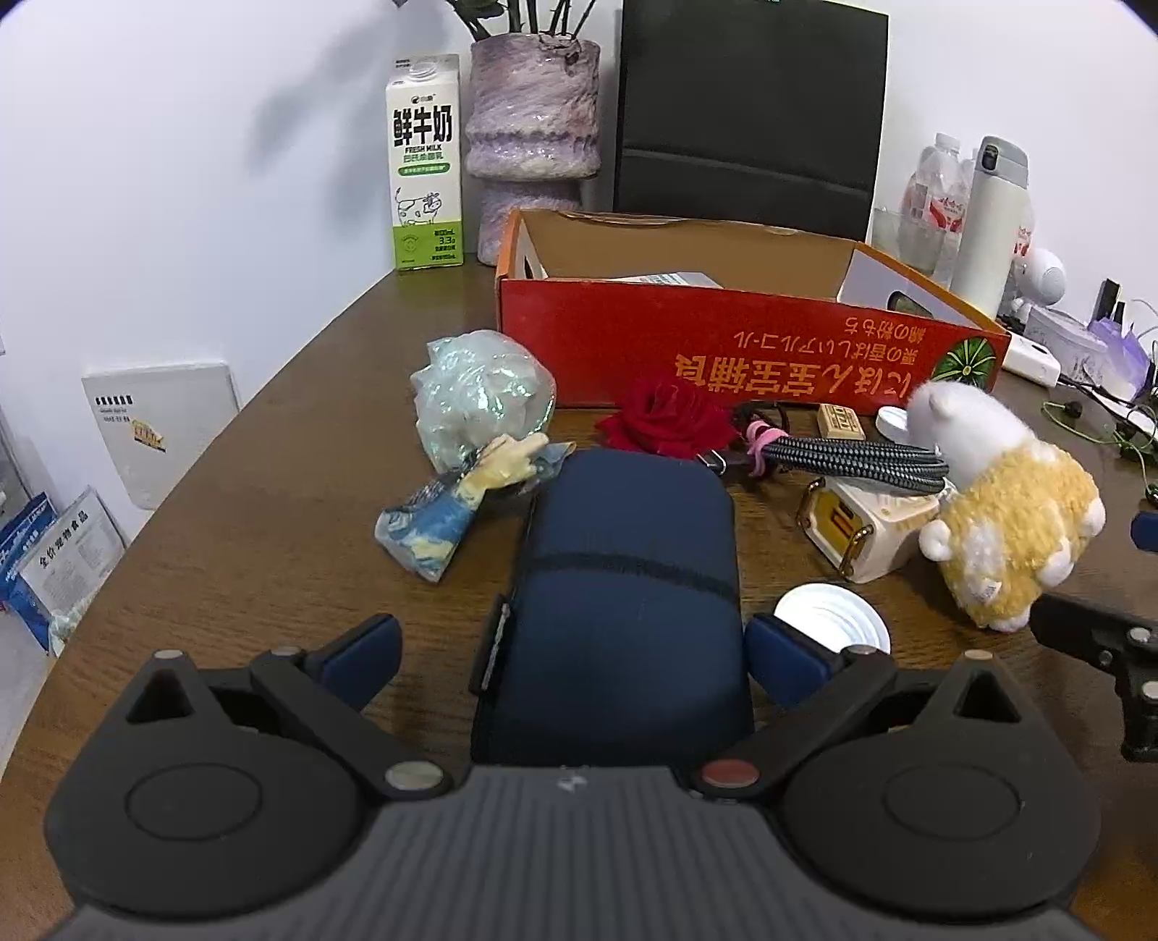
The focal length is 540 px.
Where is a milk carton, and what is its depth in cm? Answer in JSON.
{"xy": [424, 125], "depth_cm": 42.7}
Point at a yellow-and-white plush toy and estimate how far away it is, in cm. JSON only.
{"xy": [1011, 537], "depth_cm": 14.4}
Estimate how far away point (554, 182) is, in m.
0.453
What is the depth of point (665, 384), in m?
0.239
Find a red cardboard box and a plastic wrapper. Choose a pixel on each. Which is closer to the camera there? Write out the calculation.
Red cardboard box: at (810, 318), depth ~ 25.2 cm
Plastic wrapper: at (480, 390), depth ~ 21.4 cm
Comparison: 21.4 < 25.2
Closer: plastic wrapper
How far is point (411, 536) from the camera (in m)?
0.176
